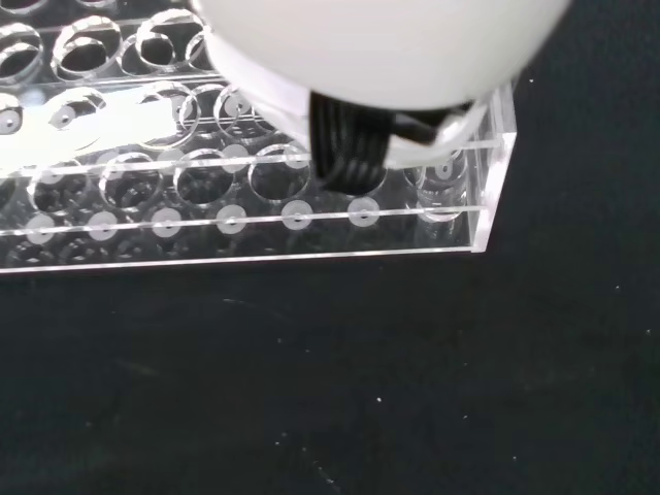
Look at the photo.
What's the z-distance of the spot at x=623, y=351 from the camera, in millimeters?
197
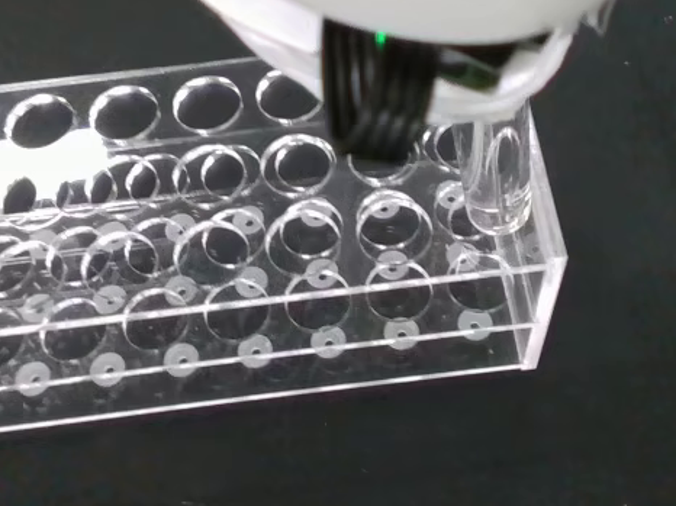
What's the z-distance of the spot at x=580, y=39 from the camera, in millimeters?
341
